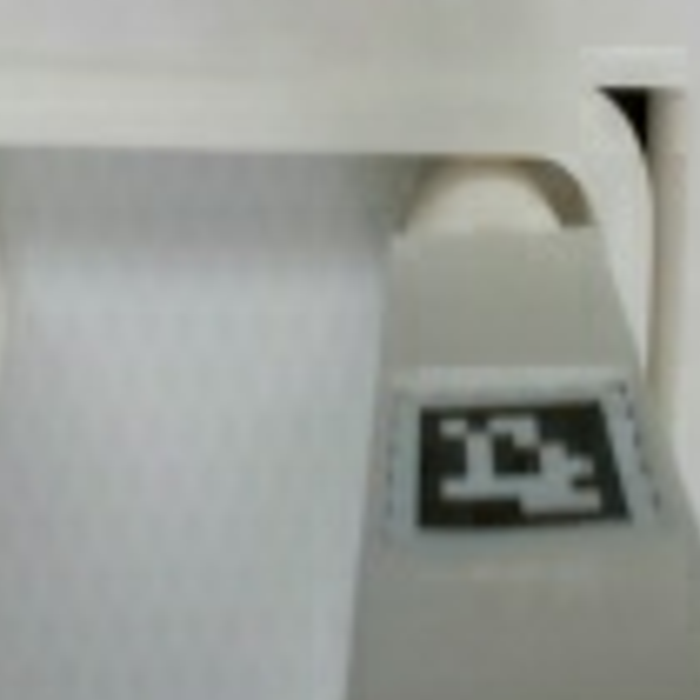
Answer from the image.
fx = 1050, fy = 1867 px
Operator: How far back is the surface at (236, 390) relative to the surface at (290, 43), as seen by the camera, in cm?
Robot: approx. 3.7 cm
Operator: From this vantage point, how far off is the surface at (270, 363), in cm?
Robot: approx. 19.9 cm
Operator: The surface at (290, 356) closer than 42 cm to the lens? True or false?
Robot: true
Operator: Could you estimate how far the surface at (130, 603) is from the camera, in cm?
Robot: approx. 20.7 cm
